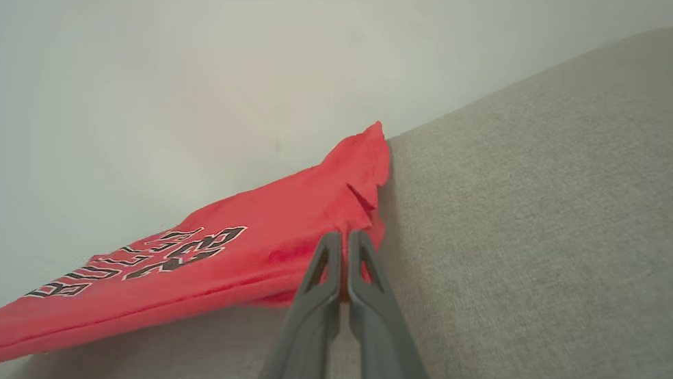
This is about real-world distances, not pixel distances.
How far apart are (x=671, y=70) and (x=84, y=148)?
73.3 cm

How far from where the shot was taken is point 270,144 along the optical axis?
54.0 centimetres

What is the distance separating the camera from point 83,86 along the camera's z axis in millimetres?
515

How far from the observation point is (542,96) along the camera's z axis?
11.04 inches

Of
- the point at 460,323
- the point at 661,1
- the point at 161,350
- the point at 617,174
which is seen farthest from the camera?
the point at 661,1

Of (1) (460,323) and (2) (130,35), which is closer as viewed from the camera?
(1) (460,323)

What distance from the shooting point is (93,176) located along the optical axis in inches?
23.24

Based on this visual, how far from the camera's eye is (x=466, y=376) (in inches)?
5.06

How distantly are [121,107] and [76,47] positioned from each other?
3.49 inches

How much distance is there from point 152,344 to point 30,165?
0.54 metres

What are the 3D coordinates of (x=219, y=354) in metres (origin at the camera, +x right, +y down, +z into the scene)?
(-0.075, 0.105, 0.205)

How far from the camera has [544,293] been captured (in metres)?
0.14

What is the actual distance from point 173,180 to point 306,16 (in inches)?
13.42

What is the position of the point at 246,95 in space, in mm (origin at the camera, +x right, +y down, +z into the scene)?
(-127, -133, 505)

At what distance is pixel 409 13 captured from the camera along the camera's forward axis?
0.44 metres

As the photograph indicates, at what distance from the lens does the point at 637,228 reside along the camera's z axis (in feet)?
0.47

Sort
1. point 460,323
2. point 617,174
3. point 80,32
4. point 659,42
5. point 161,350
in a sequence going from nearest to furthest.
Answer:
point 460,323 → point 617,174 → point 161,350 → point 659,42 → point 80,32

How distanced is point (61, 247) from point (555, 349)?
0.86 meters

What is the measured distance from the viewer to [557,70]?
32.8 centimetres

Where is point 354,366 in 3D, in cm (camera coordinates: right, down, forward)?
(0.9, 8.6, 15.3)

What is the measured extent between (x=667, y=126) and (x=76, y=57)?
65.4 centimetres

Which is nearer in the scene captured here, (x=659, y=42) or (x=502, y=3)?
(x=659, y=42)

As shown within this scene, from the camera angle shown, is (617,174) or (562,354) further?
(617,174)
